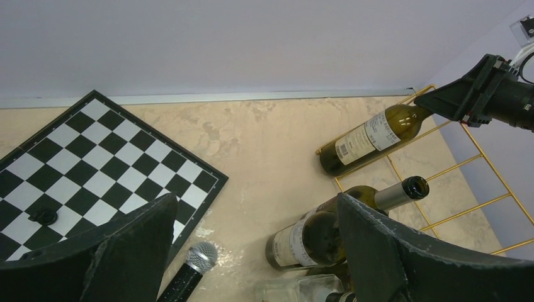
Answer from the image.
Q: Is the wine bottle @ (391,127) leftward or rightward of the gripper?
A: Right.
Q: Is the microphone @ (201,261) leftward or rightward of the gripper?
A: Left.
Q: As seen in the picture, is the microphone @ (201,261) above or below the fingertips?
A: Below.
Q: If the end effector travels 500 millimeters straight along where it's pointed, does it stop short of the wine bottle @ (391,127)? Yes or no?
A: No.
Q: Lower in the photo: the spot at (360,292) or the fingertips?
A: The spot at (360,292).
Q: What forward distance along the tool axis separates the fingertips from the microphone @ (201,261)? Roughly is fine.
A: 8 centimeters.
